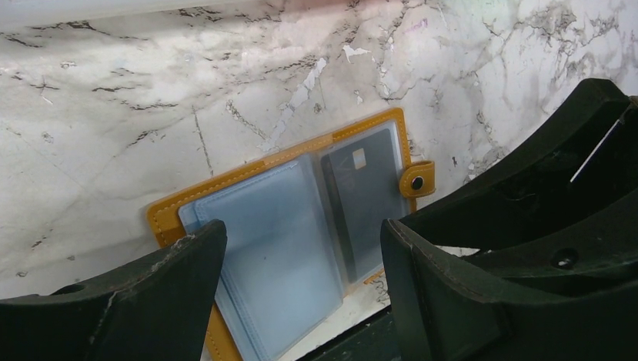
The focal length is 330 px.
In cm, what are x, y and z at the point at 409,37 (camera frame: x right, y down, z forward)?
(5.9, -9.2, 21.5)

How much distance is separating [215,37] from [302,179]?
0.079 metres

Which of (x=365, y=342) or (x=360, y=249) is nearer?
(x=360, y=249)

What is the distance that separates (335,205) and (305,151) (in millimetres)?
37

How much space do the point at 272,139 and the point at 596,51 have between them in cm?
45.4

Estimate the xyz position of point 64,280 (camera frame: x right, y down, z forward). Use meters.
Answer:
(-0.098, 0.039, 0.126)

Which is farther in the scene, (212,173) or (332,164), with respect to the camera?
(332,164)

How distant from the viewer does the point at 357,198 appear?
0.201 meters

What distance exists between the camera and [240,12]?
0.494 ft

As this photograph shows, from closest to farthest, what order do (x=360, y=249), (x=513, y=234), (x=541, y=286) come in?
(x=541, y=286) → (x=513, y=234) → (x=360, y=249)

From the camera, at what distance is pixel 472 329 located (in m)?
0.063

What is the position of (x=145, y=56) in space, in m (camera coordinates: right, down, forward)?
(-0.069, -0.049, 0.131)

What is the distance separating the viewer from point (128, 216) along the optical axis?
0.446 ft

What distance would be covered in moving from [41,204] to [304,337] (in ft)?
0.493

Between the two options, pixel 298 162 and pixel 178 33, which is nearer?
pixel 178 33

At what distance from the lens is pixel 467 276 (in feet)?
0.268

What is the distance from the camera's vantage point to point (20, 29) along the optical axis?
0.110m

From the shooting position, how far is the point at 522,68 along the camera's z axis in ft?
1.006

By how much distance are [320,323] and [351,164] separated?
0.332 feet

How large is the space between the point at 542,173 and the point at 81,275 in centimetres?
20.5

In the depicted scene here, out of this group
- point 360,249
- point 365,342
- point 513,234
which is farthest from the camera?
point 365,342

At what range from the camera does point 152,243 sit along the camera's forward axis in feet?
0.470

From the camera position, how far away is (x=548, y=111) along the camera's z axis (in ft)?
1.152
